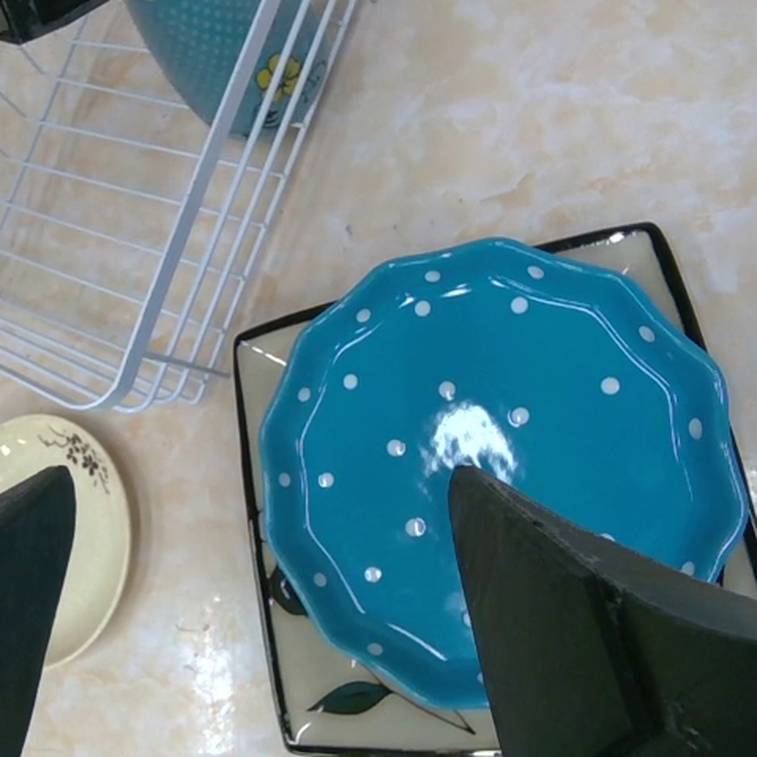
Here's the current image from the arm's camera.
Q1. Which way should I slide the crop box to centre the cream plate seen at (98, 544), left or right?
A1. Left.

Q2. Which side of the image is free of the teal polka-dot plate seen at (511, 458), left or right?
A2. Left.

